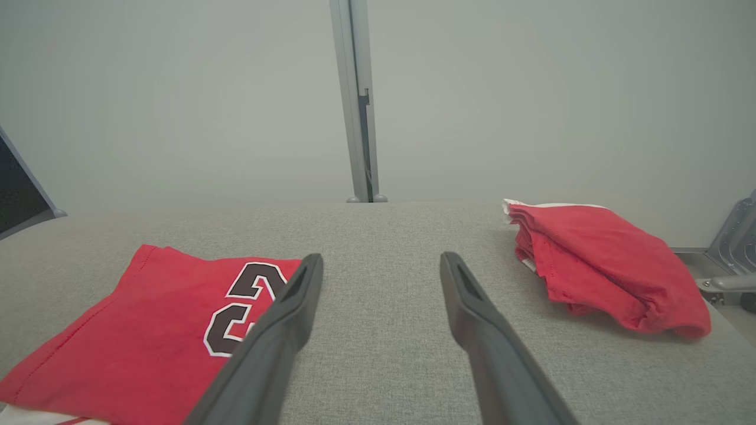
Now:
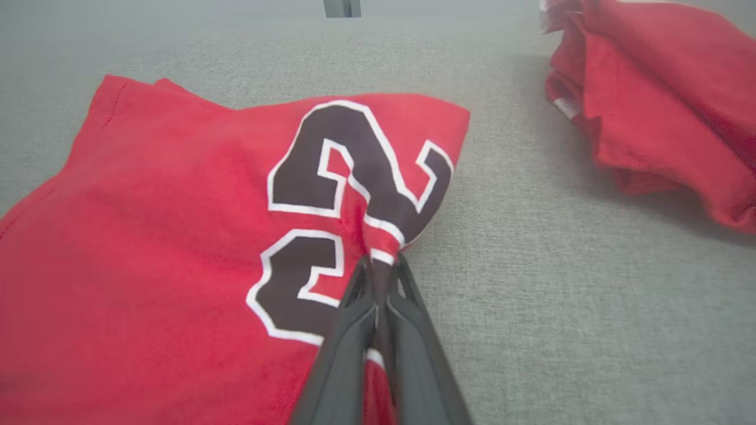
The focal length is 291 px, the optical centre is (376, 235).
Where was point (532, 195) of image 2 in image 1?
[519, 318]
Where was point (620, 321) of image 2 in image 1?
[582, 390]
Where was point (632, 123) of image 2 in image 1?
[562, 278]
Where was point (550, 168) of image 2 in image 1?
[527, 302]
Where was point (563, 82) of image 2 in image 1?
[524, 251]
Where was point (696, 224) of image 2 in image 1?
[619, 331]
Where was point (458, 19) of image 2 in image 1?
[454, 207]
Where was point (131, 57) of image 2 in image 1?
[246, 231]
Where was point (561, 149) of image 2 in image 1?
[531, 290]
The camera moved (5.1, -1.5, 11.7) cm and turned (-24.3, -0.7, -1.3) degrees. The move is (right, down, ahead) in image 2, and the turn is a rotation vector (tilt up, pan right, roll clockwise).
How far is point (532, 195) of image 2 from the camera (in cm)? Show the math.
In image 1: (519, 318)
Lens distortion: small
Without the rotation = (519, 318) rotated by (24.3, 0.7, 1.3) degrees = (519, 195)
Disparity in x = 519 - 532 = -13 px
Pixels from centre = 519 - 376 = 143 px
Depth = (focal length * move right - pixels from centre * move ahead) / disparity = (291 * 5.1 - 143 * 11.7) / (-13) = (1484.1 - 1673.1) / (-13) = -189 / (-13) = 14.5 cm
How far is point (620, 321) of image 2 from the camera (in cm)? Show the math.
In image 1: (582, 390)
Lens distortion: too large to triangulate
Depth ~ 12.0 cm
